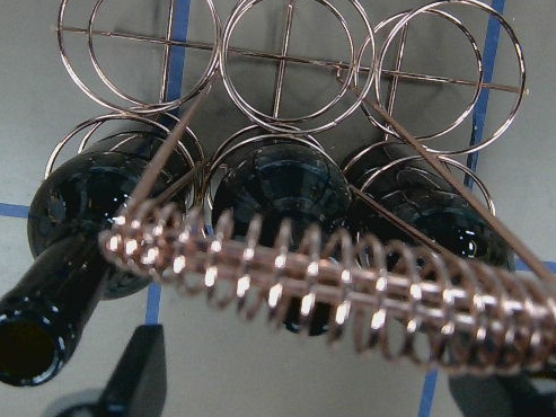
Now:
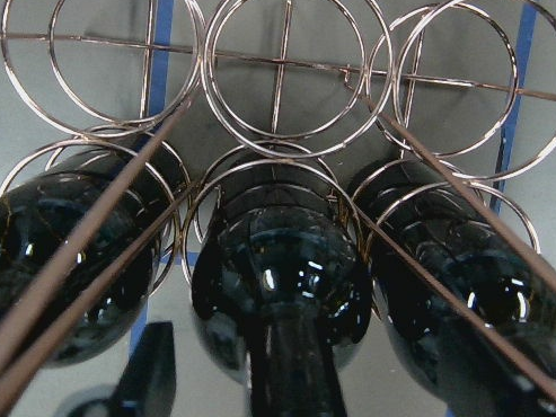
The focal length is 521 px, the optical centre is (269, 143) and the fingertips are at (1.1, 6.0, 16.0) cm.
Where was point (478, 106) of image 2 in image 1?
[452, 98]
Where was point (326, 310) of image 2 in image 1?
[325, 219]
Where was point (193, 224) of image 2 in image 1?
[206, 196]
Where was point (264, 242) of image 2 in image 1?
[271, 171]
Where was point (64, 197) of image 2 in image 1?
[111, 165]
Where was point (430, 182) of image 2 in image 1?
[406, 156]
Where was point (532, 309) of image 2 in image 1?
[479, 248]
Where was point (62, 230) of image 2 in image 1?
[112, 189]
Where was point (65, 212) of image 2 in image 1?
[113, 176]
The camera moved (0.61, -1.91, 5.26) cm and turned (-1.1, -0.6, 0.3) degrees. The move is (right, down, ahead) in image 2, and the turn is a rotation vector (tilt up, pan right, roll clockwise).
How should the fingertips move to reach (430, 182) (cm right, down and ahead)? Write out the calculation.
In image 1: (406, 156)
Lens distortion: small
Corrected for the turn = (406, 156) rotated by (1.1, 0.6, -0.3) degrees = (412, 145)
Parallax in y = 145 - 182 = -37 px
Pixels from centre = 145 - 143 = 2 px
Depth = (focal length * move down - pixels from centre * move ahead) / parallax = (521 * (-1.91) - 2 * 5.26) / (-37) = (-995.11 - 10.52) / (-37) = -1005.63 / (-37) = 27.2 cm
Right of the camera = (x - centre x) * depth / focal length = (430 - 269) * 27.2 / 521 = 8.4 cm
Down from the camera = (y - centre y) * depth / focal length = (182 - 143) * 27.2 / 521 = 2.0 cm
From the fingertips = (right, down, depth) - fingertips = (8.4, 2.0, 27.2) - (1.1, 6.0, 16.0) = (7.3, -4.0, 11.2) cm
Would the fingertips close on that exact spot? no
